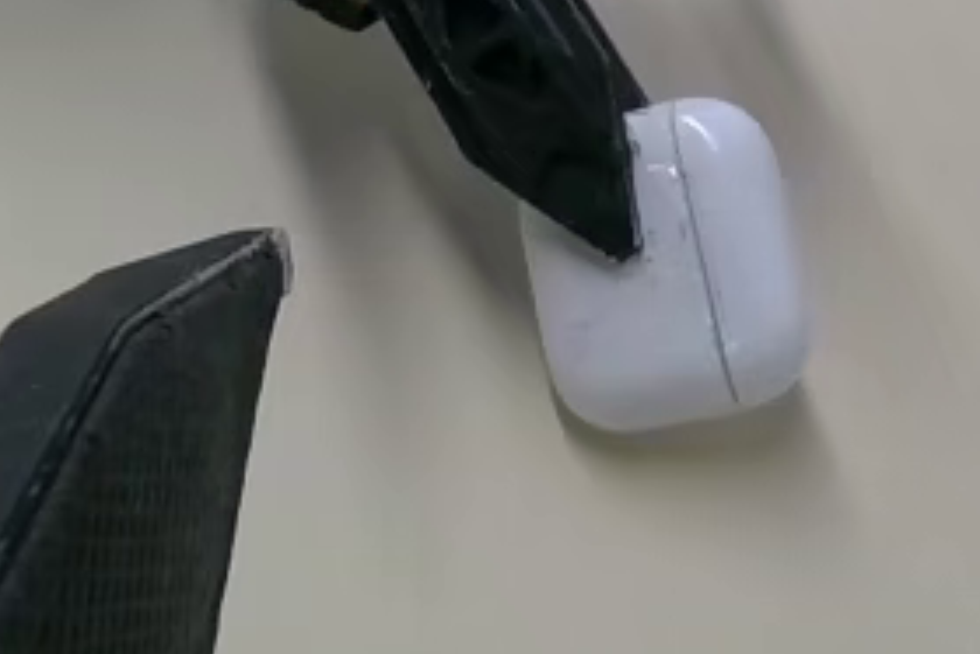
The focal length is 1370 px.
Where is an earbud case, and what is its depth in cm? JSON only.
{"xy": [670, 257], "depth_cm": 22.3}
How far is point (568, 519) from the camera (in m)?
0.22
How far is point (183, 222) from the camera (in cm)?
25.1
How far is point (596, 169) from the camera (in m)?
0.22
